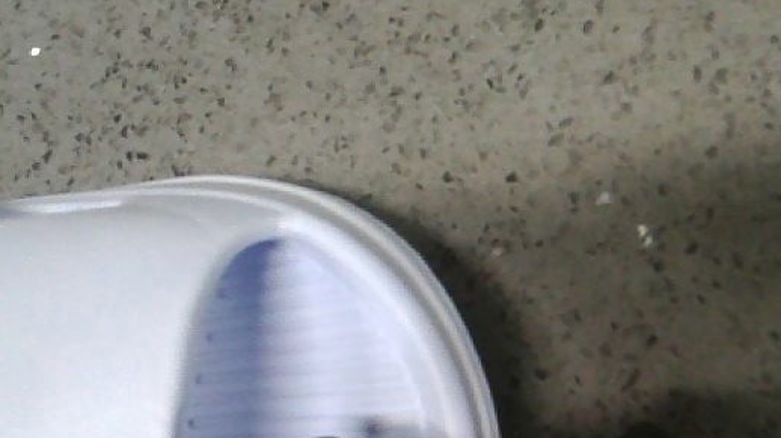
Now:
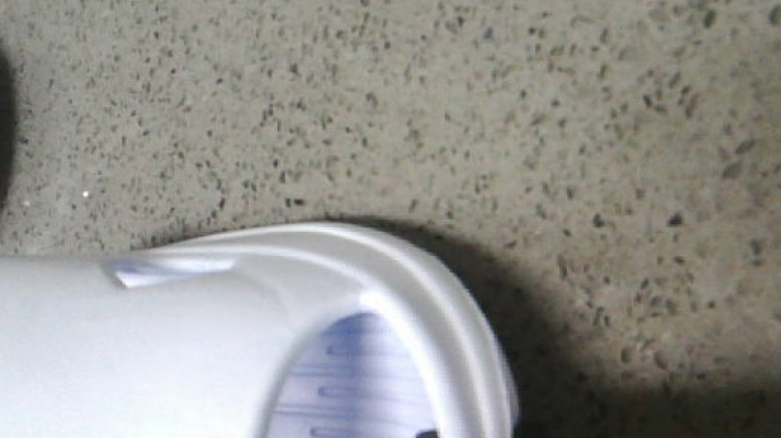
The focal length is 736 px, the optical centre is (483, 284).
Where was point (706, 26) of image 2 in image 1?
[536, 30]
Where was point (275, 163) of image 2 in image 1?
[116, 118]
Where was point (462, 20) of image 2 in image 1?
[326, 4]
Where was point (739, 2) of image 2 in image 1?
[561, 15]
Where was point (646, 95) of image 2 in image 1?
[489, 79]
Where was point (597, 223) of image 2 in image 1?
[447, 179]
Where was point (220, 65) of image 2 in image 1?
[58, 22]
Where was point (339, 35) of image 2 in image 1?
[199, 6]
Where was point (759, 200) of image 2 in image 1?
[575, 163]
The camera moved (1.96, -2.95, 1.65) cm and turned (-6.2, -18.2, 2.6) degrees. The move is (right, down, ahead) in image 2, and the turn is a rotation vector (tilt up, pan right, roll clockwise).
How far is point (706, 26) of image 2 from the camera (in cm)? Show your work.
Match in image 1: (536, 30)
Lens distortion: small
Corrected for the turn = (536, 30) rotated by (6.2, 18.2, -2.6) degrees = (778, -96)
Shift in y = -96 - 26 = -122 px
Pixels from centre = -96 - 284 = -380 px
Depth = (focal length * move down - pixels from centre * move ahead) / shift = (736 * (-2.95) - (-380) * 1.65) / (-122) = (-2171.2 - (-627)) / (-122) = -1544.2 / (-122) = 12.7 cm
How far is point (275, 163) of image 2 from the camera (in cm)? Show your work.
Match in image 1: (116, 118)
Lens distortion: small
Corrected for the turn = (116, 118) rotated by (6.2, 18.2, -2.6) degrees = (362, 63)
Shift in y = 63 - 163 = -100 px
Pixels from centre = 63 - 284 = -221 px
Depth = (focal length * move down - pixels from centre * move ahead) / shift = (736 * (-2.95) - (-221) * 1.65) / (-100) = (-2171.2 - (-364.65)) / (-100) = -1806.55 / (-100) = 18.1 cm
